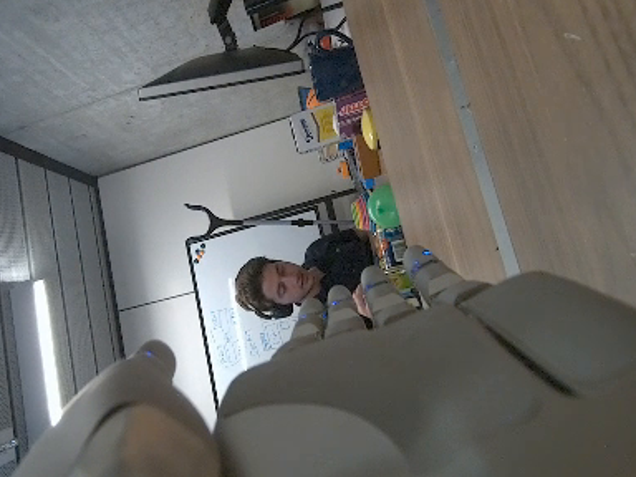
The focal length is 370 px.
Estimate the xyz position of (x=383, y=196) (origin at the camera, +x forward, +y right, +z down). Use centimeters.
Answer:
(62.7, 10.1, -6.4)

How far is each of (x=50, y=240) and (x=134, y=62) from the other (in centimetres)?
103.6

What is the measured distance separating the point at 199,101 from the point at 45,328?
1.282 metres

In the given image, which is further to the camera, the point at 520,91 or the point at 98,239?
the point at 98,239

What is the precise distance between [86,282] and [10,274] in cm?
51.7

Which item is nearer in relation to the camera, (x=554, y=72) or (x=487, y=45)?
(x=554, y=72)

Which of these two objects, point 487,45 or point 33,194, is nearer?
point 487,45

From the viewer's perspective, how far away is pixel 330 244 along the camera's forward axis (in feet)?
4.938

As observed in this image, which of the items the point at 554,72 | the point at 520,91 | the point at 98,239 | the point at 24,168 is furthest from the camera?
the point at 98,239

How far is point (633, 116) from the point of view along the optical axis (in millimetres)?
145

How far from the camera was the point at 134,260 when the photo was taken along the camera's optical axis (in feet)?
7.523

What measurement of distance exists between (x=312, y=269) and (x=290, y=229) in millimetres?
652

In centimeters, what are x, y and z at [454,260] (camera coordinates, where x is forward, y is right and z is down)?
(35.4, 11.9, 1.9)

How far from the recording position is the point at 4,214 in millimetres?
1557

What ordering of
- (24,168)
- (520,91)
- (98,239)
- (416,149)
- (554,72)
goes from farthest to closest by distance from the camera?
(98,239), (24,168), (416,149), (520,91), (554,72)

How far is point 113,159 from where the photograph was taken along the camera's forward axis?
87.13 inches

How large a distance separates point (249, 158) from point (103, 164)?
96.5 centimetres

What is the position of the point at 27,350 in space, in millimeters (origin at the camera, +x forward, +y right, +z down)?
(1461, -1304, 462)

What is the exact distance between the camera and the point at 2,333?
1.417 metres

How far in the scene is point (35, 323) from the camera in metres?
1.478

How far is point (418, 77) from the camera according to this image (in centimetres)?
33.2

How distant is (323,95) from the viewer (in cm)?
72.9

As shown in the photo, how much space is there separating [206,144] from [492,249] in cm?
236.0
